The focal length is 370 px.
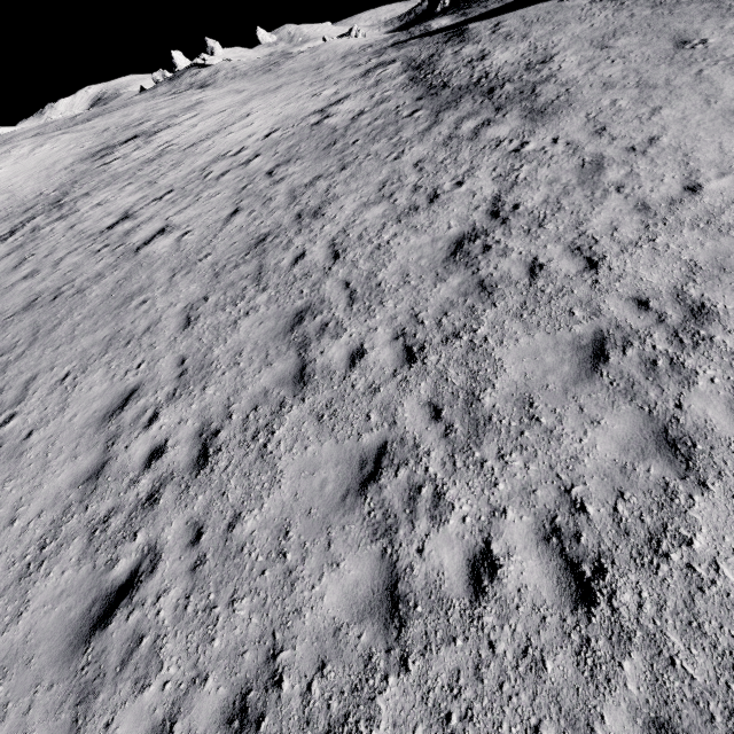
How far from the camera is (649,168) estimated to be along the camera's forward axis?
8828 mm

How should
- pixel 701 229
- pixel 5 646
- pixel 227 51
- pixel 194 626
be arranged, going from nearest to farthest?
pixel 194 626
pixel 5 646
pixel 701 229
pixel 227 51

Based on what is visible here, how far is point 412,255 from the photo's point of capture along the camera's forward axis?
29.0 feet

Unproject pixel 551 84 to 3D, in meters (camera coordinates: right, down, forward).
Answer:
(6.72, -10.31, 13.39)

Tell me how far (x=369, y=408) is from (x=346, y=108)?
668 inches

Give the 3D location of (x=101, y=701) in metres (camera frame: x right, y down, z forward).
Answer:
(-3.20, 4.04, 4.43)

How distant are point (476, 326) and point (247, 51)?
8833cm

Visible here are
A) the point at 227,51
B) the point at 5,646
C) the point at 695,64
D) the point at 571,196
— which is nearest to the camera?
the point at 5,646

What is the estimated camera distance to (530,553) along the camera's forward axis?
4.43m

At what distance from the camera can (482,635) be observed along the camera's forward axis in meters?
4.02

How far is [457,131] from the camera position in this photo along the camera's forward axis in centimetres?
1271

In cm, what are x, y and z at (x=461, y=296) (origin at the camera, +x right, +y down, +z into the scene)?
(195, -145, 756)

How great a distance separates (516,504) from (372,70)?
2519cm

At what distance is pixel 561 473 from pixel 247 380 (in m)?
5.75

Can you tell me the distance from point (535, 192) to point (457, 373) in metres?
6.07

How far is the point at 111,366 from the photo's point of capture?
8734 mm

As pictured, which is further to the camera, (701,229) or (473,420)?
(701,229)

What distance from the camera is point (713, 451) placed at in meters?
4.68

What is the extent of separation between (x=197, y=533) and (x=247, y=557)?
39.0 inches

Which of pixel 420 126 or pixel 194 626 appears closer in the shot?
pixel 194 626

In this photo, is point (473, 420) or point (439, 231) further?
point (439, 231)

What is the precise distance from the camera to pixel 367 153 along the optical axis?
13.3m

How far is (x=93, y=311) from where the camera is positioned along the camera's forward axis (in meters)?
10.5
